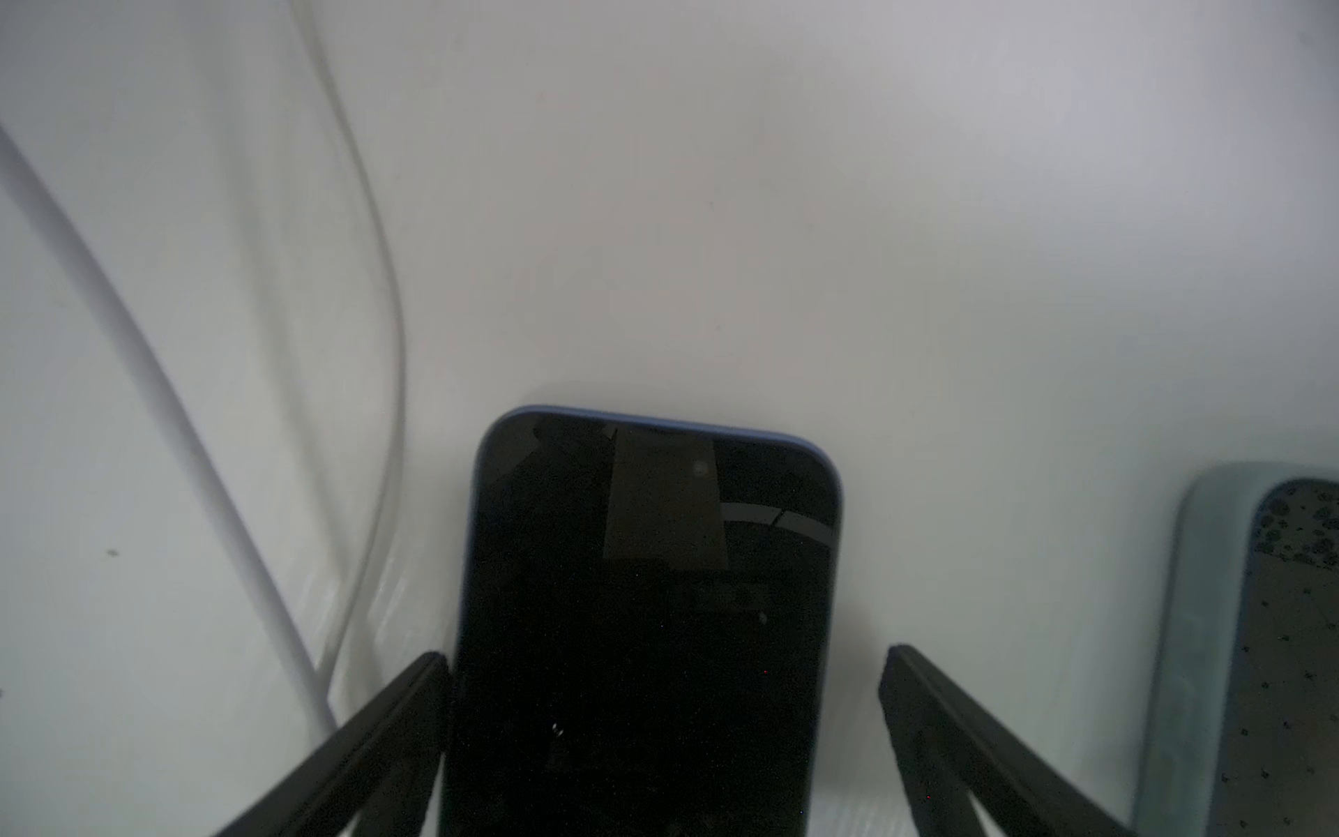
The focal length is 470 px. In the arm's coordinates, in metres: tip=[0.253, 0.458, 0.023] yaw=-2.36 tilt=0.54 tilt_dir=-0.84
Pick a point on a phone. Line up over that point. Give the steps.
Phone: pixel (653, 556)
Going straight down, the gripper lands at: (666, 676)
Offset right in the picture: about -0.004 m
Offset up in the picture: about 0.023 m
Picture right, in the arm's axes = (cos(yaw), sin(yaw)) = (cos(-2.36), sin(-2.36)) = (-0.710, -0.704)
Picture up, in the arm's axes = (-sin(yaw), cos(yaw)) = (0.704, -0.710)
Move = offset right * picture right + offset up * picture up = -0.004 * (-0.710, -0.704) + 0.023 * (0.704, -0.710) = (0.019, -0.014) m
Target = tip + move = (0.253, 0.458) + (0.019, -0.014) = (0.272, 0.444) m
Length of the move = sqrt(0.019^2 + (-0.014)^2) = 0.024 m
Lined up before moving (within 0.02 m)? 0.024 >= 0.02, so no
